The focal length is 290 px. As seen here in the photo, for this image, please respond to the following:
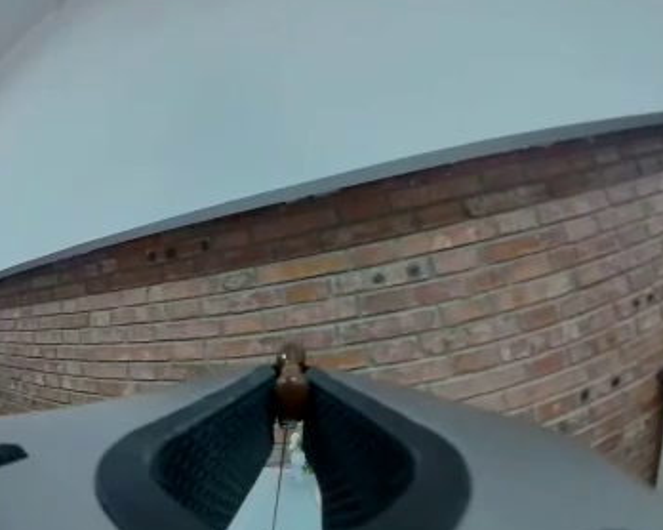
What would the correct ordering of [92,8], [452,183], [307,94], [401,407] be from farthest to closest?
[92,8] > [452,183] > [307,94] > [401,407]

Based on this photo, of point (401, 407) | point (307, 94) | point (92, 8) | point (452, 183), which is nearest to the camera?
point (401, 407)

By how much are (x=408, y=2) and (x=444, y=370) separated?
0.914 m

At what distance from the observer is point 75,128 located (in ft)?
2.256

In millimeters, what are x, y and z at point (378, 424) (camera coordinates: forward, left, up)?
(68, -12, -39)

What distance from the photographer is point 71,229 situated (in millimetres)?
656

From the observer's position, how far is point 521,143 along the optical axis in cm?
58.2

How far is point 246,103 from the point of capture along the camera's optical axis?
0.603m

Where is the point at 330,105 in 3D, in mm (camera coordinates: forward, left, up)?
(576, -5, 350)

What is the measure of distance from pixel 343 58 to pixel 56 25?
5.675 ft

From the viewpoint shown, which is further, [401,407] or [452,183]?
[452,183]

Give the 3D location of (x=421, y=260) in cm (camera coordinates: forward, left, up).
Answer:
(66.8, -21.1, 0.9)

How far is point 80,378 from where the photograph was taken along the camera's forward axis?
774mm

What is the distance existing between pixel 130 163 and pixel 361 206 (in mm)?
641

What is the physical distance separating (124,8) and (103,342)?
133.6 centimetres

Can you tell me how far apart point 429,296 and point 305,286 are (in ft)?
0.956

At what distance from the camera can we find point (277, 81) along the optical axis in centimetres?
59.7

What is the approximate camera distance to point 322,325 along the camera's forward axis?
688mm

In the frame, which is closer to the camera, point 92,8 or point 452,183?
point 452,183

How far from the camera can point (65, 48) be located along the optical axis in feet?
2.471

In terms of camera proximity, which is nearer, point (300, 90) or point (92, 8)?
point (300, 90)

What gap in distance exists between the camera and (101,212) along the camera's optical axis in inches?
25.21

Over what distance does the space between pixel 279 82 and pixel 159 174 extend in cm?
38.3
